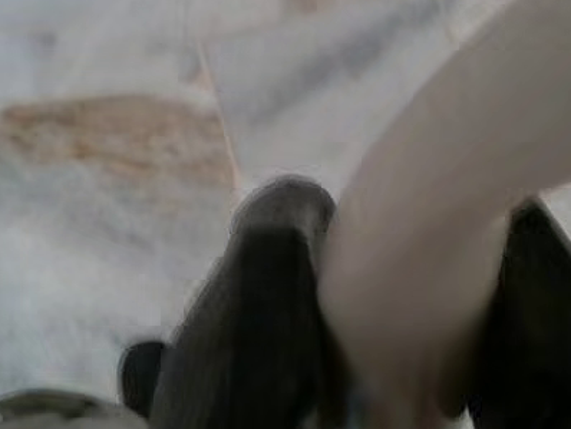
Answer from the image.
farther from viewpoint pixel (164, 82) vs pixel (382, 425):
pixel (164, 82)
pixel (50, 250) camera distance:
68.9 centimetres
pixel (360, 274) depth (from camera):
6.1 centimetres
proximity winner pixel (112, 119) vs pixel (540, 83):
pixel (540, 83)
pixel (102, 181) observed depth:
70.4 centimetres
